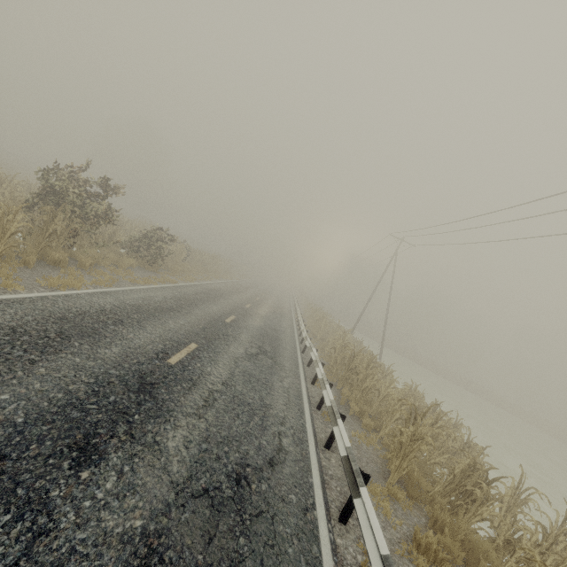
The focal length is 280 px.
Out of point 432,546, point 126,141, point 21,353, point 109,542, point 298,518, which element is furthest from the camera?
point 126,141

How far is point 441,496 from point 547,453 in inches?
1228

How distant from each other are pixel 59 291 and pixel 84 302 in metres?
1.04

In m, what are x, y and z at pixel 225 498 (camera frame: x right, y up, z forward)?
(-0.77, -2.84, 3.74)

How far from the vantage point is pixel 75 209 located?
10.6m

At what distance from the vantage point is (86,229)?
1210 centimetres

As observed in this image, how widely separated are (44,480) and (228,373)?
464 centimetres

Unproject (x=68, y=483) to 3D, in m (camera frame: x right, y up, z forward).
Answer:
(-2.23, -2.07, 2.94)

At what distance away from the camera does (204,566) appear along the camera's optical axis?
9.36ft

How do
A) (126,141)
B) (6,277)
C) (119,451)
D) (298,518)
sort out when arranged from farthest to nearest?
1. (126,141)
2. (6,277)
3. (298,518)
4. (119,451)

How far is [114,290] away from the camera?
9625mm

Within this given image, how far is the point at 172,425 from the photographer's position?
451 centimetres

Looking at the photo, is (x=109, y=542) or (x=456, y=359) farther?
(x=456, y=359)

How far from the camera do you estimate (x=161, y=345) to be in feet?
23.0

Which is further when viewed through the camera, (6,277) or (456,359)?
(456,359)

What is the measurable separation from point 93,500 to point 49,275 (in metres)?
7.81

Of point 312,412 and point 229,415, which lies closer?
point 229,415

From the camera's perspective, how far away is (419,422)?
6.70 meters

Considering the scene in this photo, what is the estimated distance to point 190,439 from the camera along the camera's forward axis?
4.42m

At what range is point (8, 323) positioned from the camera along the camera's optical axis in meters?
5.06
